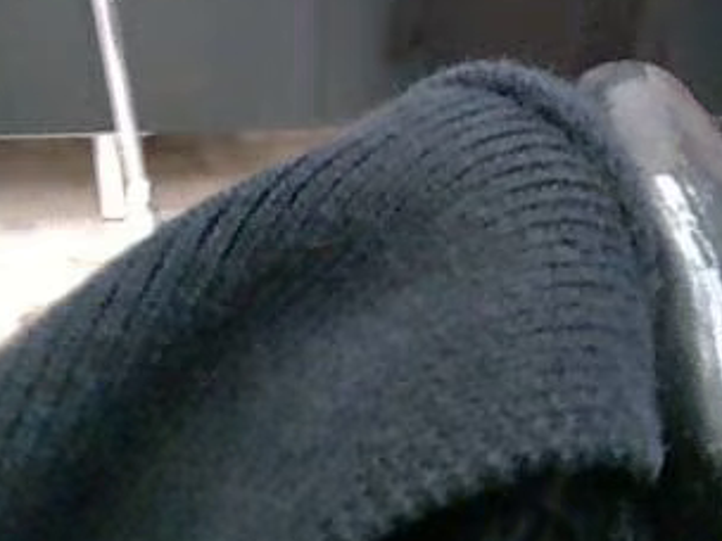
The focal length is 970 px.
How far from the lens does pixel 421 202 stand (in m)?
0.060

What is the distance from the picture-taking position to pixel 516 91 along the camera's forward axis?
0.062 meters

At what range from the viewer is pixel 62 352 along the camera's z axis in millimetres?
60

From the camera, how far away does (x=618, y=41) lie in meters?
1.073

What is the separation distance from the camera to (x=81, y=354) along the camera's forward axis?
6.0 cm

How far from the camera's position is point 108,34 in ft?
3.411

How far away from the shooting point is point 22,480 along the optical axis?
61 mm

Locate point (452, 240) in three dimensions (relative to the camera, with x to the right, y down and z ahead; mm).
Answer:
(6, -2, 59)

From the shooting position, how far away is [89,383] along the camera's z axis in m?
0.060

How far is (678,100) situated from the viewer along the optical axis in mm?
83
